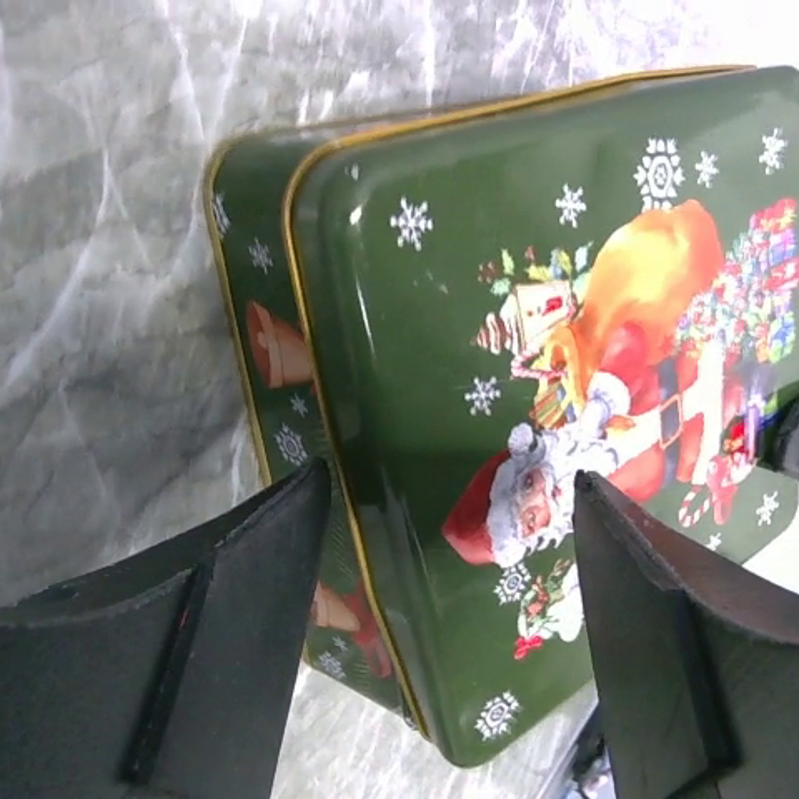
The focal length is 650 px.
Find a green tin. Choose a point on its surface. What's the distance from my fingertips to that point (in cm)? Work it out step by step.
Where the fingertips would meet: at (449, 481), depth ≈ 14.9 cm
Green tin: at (501, 298), depth ≈ 13.6 cm
Forward = object depth − fingertip depth = 13.6 − 14.9 = -1.3 cm
Right of the fingertips ≈ 1.1 cm
Down from the fingertips ≈ -3.9 cm
Distance = √(forward² + right² + down²) = √((-1.3)² + 1.1² + (-3.9)²) = 4.3 cm
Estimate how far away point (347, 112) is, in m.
0.174
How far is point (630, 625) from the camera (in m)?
0.097
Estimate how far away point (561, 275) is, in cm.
14.5
